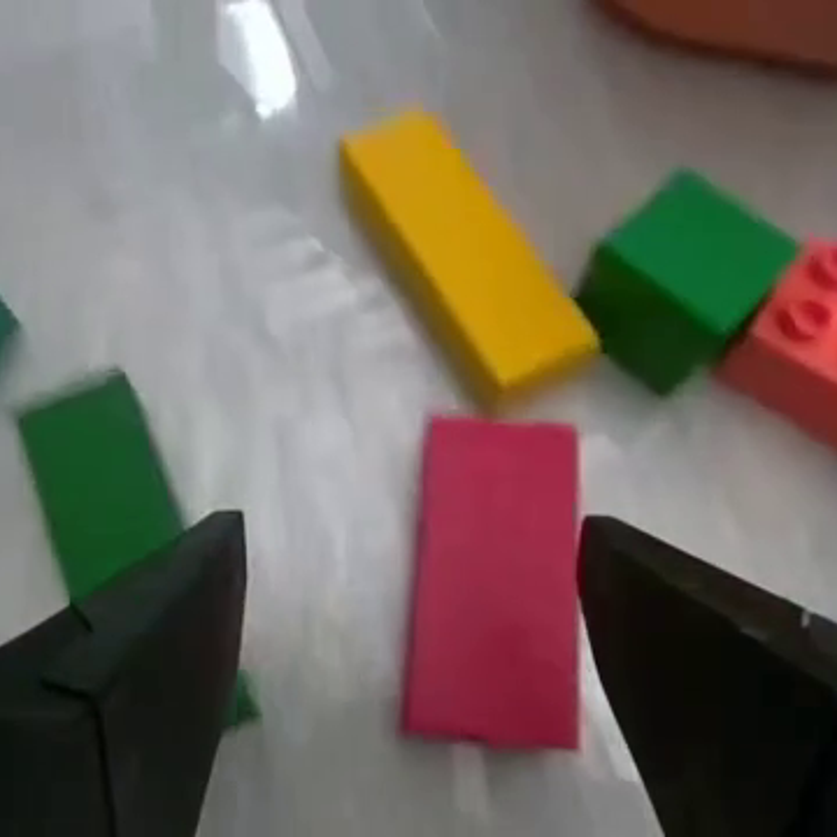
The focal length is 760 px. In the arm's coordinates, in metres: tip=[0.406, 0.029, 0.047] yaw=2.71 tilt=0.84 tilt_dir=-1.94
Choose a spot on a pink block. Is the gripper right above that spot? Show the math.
Pink block: at (494, 577)
Spot straight below the gripper: (416, 602)
Offset right in the image ≈ 0.014 m
Offset up in the image ≈ 0.004 m
Image right, in the arm's axes = (cos(yaw), sin(yaw)) = (cos(2.71), sin(2.71)) = (-0.908, 0.418)
Image up, in the arm's axes = (-sin(yaw), cos(yaw)) = (-0.418, -0.908)
Move = offset right × image right + offset up × image up = 0.014 × (-0.908, 0.418) + 0.004 × (-0.418, -0.908) = (-0.014, 0.002) m
Target = tip + move = (0.406, 0.029) + (-0.014, 0.002) = (0.392, 0.031) m
Distance to move = √((-0.014)² + 0.002²) = 0.014 m
Lined up (within 0.02 m)? 0.014 < 0.02, so yes
